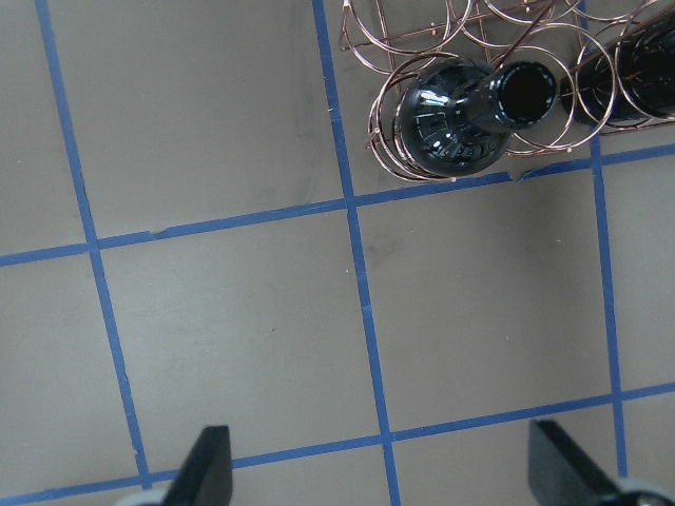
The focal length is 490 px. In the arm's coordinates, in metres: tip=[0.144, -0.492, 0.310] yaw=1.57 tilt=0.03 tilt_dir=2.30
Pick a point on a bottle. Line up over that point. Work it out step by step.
Bottle: at (460, 111)
Spot straight below the gripper: (346, 290)
Error right in the picture ≈ 0.059 m
Error up in the picture ≈ 0.127 m
Picture right, in the arm's axes = (cos(yaw), sin(yaw)) = (cos(1.57), sin(1.57)) = (0.001, 1.000)
Picture up, in the arm's axes = (-sin(yaw), cos(yaw)) = (-1.000, 0.001)
Move = error right × picture right + error up × picture up = 0.059 × (0.001, 1.000) + 0.127 × (-1.000, 0.001) = (-0.127, 0.059) m
Target = tip + move = (0.144, -0.492) + (-0.127, 0.059) = (0.017, -0.433) m
Length of the move = √((-0.127)² + 0.059²) = 0.140 m
Lined up already (within 0.02 m)? 0.140 ≥ 0.02, so no
